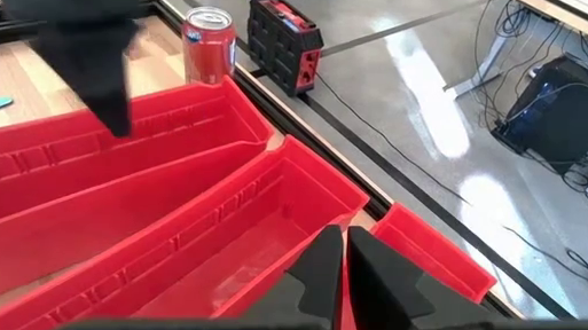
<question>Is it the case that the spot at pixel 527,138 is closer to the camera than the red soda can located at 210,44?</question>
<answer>No</answer>
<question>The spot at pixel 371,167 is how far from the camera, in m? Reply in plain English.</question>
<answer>The picture puts the spot at pixel 371,167 at a depth of 1.91 m.</answer>
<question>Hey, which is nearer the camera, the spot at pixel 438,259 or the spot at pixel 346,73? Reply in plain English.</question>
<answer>Depth-wise, of the spot at pixel 438,259 and the spot at pixel 346,73, the nearer is the spot at pixel 438,259.</answer>
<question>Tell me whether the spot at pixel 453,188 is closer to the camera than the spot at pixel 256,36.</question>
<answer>Yes</answer>
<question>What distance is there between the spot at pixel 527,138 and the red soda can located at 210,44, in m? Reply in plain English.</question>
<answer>The distance of the spot at pixel 527,138 from the red soda can located at 210,44 is about 2.37 m.</answer>
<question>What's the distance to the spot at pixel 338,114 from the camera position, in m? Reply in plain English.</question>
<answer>In this image, the depth of the spot at pixel 338,114 is roughly 2.17 m.</answer>
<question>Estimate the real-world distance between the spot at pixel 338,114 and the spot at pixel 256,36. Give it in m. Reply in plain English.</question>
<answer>Taking depth into account, the spot at pixel 338,114 and the spot at pixel 256,36 are 0.67 m apart.</answer>
